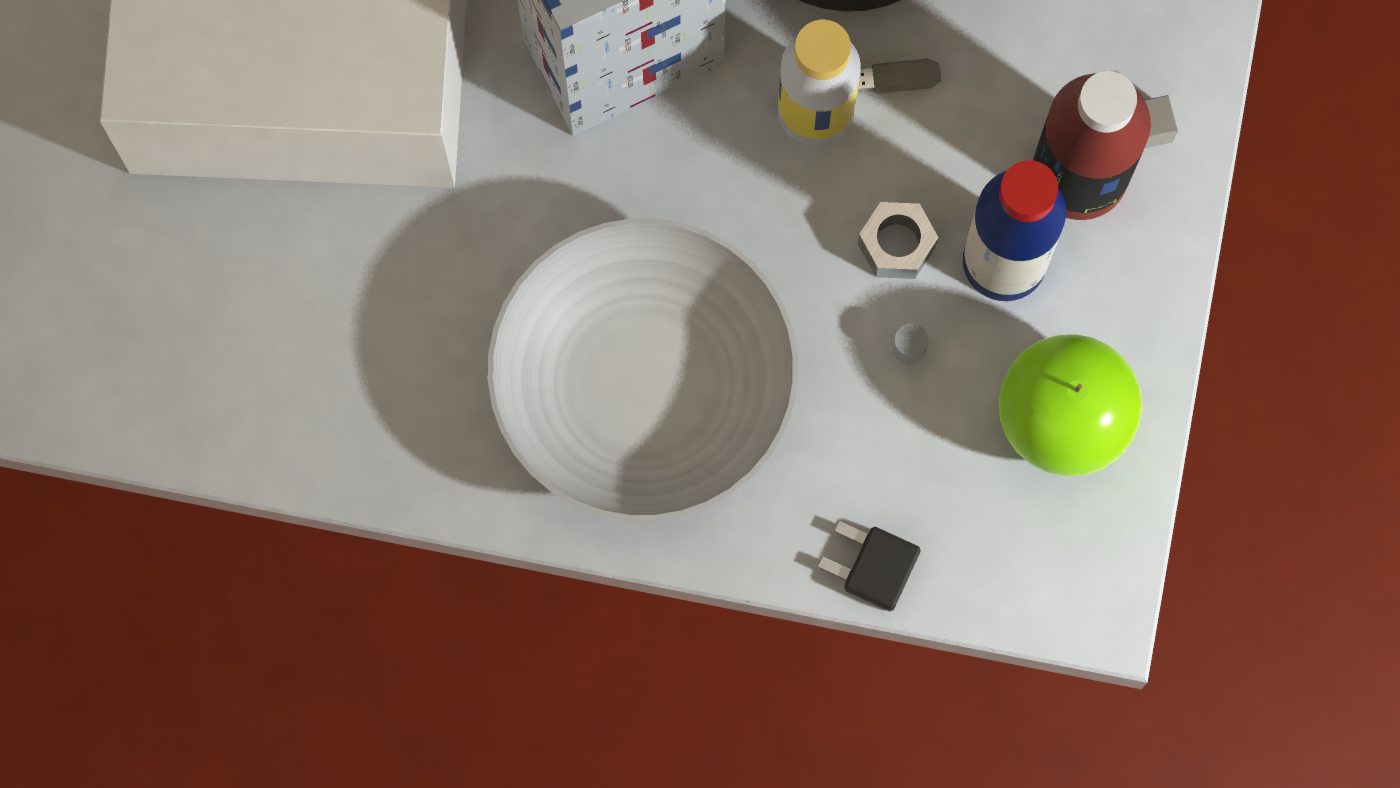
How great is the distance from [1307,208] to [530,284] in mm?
1135

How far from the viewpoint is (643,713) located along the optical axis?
2.70 metres

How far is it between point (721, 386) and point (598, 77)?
0.612ft

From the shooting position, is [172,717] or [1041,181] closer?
[1041,181]

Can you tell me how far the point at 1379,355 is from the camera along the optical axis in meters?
2.77

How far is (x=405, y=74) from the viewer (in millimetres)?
1798

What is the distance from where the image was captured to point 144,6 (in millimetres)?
1807

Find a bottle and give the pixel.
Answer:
(1014, 231)

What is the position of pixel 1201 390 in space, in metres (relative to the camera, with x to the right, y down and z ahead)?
(0.417, -0.003, 2.759)

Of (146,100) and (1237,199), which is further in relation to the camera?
(1237,199)

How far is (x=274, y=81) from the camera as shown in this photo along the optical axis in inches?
70.74

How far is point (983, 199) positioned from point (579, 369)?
0.25 meters

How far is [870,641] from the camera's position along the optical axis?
8.895ft

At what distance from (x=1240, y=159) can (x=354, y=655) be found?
0.85 m

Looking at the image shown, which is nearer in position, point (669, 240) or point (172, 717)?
point (669, 240)

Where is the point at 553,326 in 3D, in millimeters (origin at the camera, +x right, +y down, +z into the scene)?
(-82, -38, 1857)

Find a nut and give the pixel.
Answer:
(904, 218)

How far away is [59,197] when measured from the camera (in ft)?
6.19

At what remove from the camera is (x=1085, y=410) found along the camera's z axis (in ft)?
5.86
